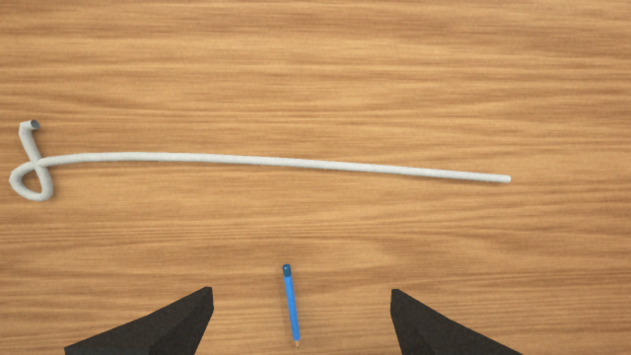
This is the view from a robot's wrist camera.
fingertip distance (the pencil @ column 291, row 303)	121 mm
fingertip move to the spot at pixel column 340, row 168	Right 25 mm; up 55 mm; forward 79 mm
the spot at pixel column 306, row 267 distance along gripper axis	97 mm
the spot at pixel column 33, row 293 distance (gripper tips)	258 mm
